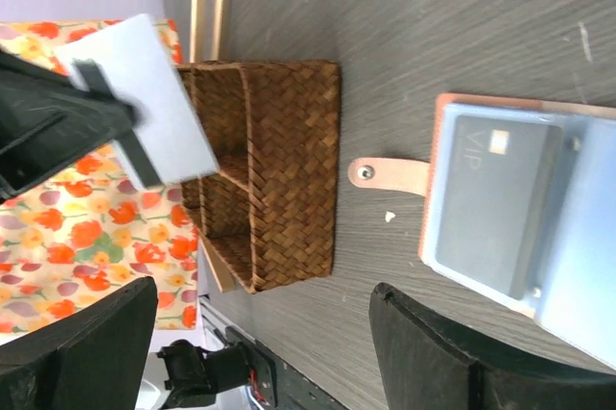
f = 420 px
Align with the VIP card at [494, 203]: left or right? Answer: Right
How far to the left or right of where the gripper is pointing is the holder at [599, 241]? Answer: 0.133 meters right
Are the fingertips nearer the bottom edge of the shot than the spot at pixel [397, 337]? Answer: No
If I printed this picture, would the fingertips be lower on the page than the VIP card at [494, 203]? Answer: Yes
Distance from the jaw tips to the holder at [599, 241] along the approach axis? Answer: Roughly 0.021 meters
